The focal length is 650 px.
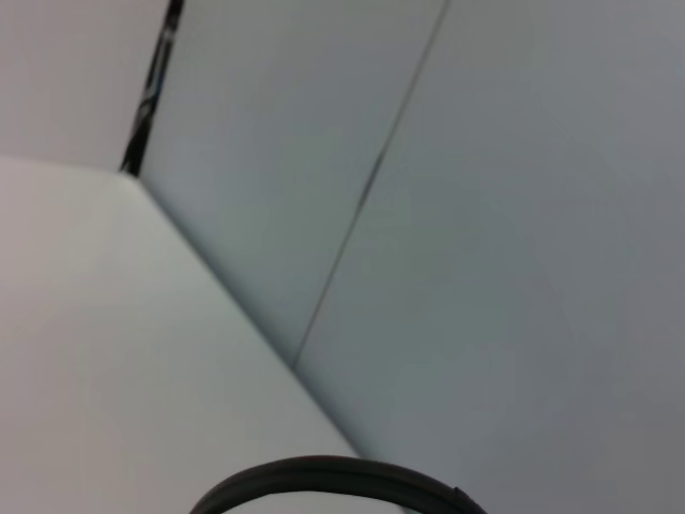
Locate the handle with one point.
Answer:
(332, 477)

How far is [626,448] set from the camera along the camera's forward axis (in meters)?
0.360

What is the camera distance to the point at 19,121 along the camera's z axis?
72.1 cm

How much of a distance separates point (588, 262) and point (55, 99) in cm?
61.2

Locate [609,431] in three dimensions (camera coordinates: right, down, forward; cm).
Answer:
(14.5, 9.7, 36.7)

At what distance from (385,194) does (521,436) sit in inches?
7.93

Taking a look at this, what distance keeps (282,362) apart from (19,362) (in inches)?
8.50

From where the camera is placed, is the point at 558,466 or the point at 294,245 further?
the point at 294,245

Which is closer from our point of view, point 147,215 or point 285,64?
point 285,64

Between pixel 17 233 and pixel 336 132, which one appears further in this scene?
pixel 17 233

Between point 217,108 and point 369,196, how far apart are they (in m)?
0.249

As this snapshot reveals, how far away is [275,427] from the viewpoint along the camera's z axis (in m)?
0.505

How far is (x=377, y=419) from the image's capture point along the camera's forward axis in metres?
0.500

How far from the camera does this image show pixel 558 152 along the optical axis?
1.292 feet

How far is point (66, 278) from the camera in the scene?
0.581 m

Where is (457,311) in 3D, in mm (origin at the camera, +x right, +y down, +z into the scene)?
(74, 36, 447)

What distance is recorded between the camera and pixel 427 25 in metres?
0.473

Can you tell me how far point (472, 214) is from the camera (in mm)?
439
